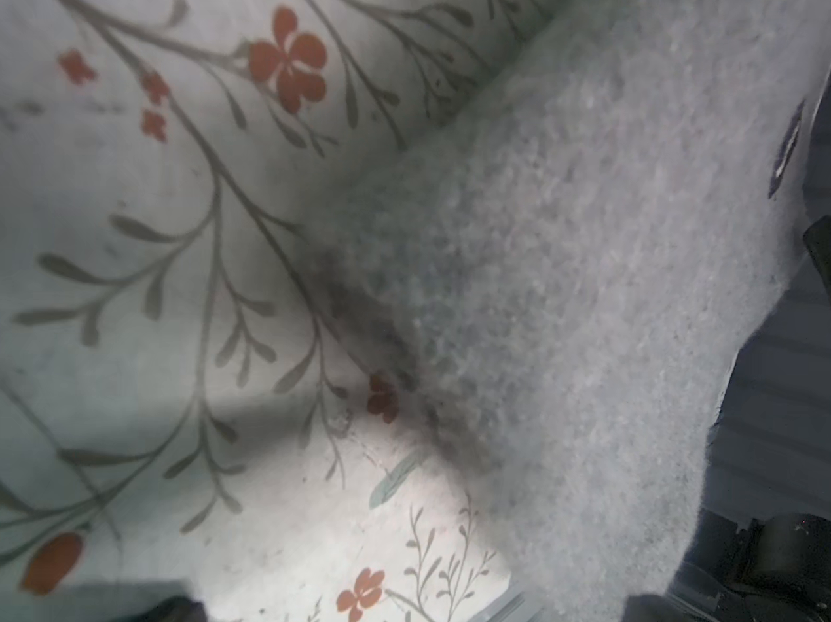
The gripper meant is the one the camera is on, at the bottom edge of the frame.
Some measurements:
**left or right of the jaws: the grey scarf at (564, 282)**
Looks like right.

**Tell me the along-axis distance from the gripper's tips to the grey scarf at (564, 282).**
About 2.0 centimetres.

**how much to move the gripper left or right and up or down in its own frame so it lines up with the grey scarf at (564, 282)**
Shift 3.0 centimetres right and 6.3 centimetres up.

